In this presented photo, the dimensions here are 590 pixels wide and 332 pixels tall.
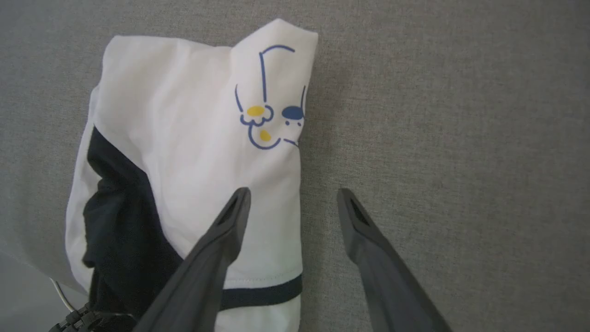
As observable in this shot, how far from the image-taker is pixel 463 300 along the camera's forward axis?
13.9cm

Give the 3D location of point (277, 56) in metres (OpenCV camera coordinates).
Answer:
(-0.008, -0.058, 0.122)

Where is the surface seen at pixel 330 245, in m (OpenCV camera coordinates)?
(0.026, 0.056, 0.157)

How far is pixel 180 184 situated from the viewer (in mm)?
141

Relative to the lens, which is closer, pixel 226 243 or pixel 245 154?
pixel 226 243

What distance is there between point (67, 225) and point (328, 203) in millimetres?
207

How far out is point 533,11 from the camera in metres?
0.163

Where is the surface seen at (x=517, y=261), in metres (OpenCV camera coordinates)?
(0.142, 0.061, 0.135)

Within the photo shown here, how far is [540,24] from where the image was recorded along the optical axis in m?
0.160

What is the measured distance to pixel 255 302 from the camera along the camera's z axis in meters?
0.134

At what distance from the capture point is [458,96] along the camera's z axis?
0.154 m

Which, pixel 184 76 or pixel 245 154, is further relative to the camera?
pixel 184 76

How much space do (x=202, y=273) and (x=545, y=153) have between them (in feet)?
0.694

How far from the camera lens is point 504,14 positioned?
16.4 centimetres

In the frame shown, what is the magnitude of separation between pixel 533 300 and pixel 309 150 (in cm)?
17.3

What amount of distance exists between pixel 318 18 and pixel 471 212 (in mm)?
181

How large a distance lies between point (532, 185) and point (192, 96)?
0.747 feet

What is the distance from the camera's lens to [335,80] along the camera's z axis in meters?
0.167

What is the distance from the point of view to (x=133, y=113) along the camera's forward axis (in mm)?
154

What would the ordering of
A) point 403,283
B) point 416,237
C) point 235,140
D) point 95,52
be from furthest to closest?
point 95,52 → point 416,237 → point 235,140 → point 403,283

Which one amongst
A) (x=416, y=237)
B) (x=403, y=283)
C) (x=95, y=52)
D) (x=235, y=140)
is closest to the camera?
(x=403, y=283)

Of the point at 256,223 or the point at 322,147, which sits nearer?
the point at 256,223

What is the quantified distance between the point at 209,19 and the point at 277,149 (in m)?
0.153
